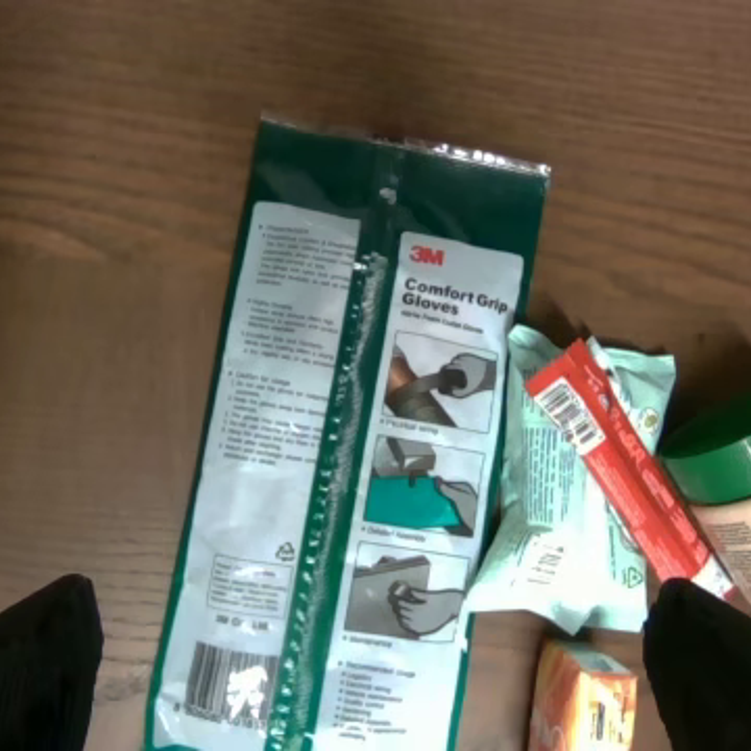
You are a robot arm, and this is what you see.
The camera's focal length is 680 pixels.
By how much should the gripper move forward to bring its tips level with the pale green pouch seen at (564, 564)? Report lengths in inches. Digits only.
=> 6.0
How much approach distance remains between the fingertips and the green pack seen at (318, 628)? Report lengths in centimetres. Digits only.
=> 14.4
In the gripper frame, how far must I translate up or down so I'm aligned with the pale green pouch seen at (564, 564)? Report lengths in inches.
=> 5.0 down
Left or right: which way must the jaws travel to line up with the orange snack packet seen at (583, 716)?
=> right
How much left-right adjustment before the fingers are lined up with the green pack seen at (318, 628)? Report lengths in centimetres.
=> 2.1 to the left
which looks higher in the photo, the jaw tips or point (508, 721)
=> The jaw tips.
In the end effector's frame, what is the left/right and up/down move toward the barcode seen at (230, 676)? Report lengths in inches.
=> 2.3 to the left / 6.6 down
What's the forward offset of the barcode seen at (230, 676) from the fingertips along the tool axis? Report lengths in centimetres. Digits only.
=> 13.1
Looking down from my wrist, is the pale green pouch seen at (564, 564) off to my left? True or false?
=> False.
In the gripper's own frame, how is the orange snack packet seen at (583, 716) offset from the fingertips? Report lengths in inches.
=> 3.3 to the right / 6.5 down / 4.3 forward
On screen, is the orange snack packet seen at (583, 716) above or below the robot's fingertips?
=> Below.
